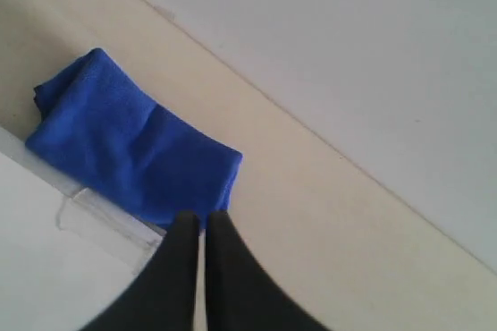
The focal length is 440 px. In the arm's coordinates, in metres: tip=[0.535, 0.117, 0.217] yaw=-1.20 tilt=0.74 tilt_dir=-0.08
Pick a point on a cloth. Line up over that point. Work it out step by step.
Cloth: at (135, 148)
Spot straight below the gripper: (86, 251)
Gap right in the picture: about 0.024 m
Gap up in the picture: about 0.072 m
Picture right, in the arm's axes = (cos(yaw), sin(yaw)) = (cos(-1.20), sin(-1.20)) = (0.362, -0.932)
Picture up, in the arm's axes = (-sin(yaw), cos(yaw)) = (0.932, 0.362)
Move = gap right * picture right + gap up * picture up = 0.024 * (0.362, -0.932) + 0.072 * (0.932, 0.362) = (0.076, 0.004) m
New position = tip + move = (0.535, 0.117) + (0.076, 0.004) = (0.611, 0.121) m
Length of the move = sqrt(0.076^2 + 0.004^2) = 0.076 m
Lined up before moving (within 0.02 m)? 0.076 >= 0.02, so no
